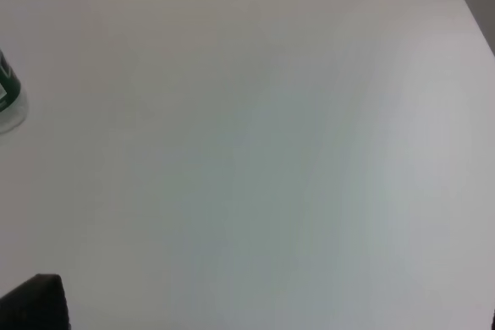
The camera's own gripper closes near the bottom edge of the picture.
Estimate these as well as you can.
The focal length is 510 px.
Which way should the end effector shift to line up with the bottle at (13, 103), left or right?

left

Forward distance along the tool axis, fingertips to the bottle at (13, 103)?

36.7 centimeters

